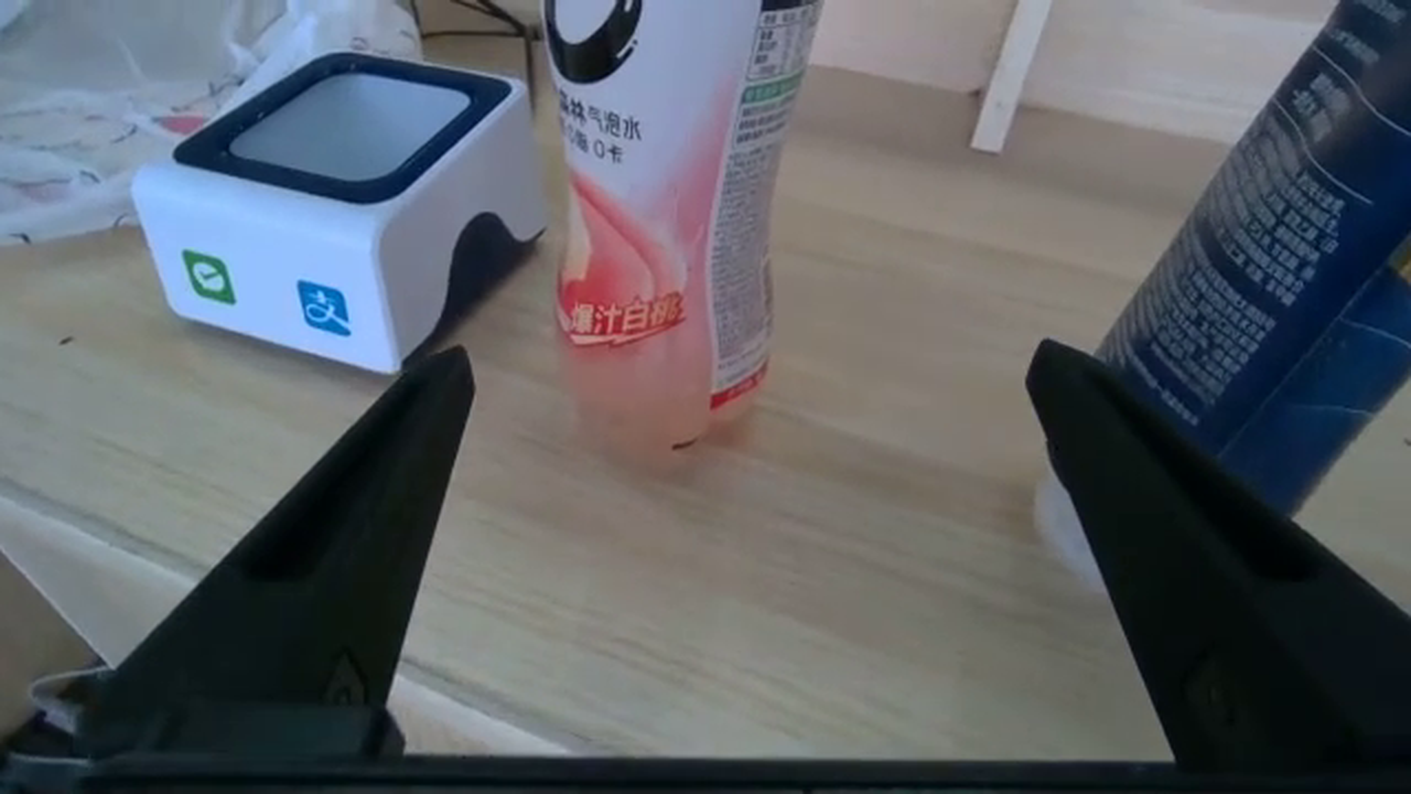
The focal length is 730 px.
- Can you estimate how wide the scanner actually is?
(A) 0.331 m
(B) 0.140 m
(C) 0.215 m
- (B)
